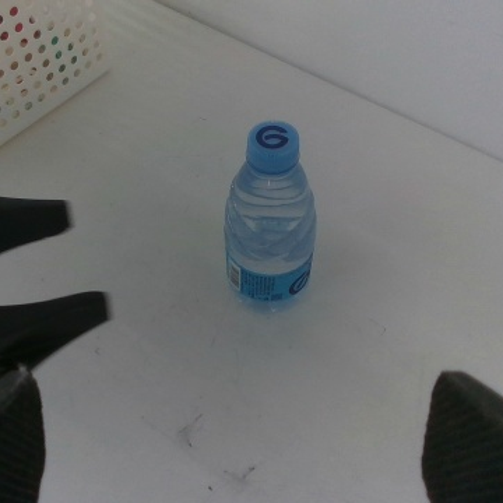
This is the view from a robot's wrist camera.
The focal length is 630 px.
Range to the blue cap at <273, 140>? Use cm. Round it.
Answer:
40cm.
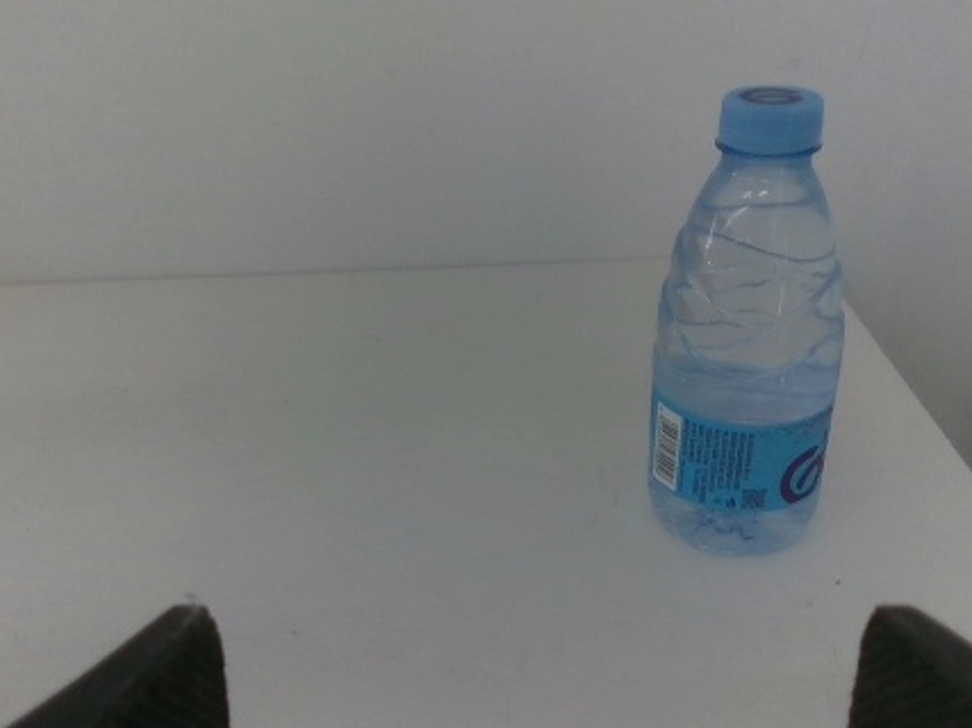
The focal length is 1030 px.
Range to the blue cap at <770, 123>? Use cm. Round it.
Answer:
31cm.
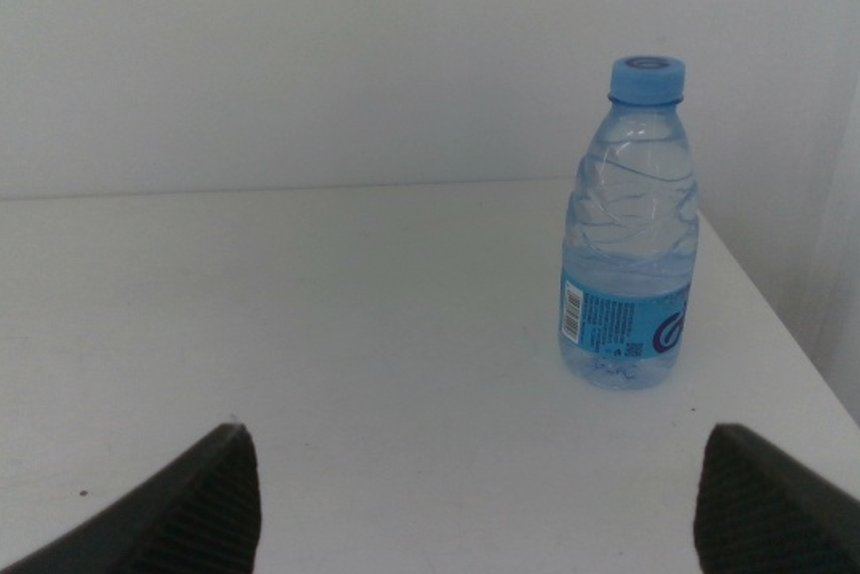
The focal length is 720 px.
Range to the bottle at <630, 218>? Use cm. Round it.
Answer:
34cm.
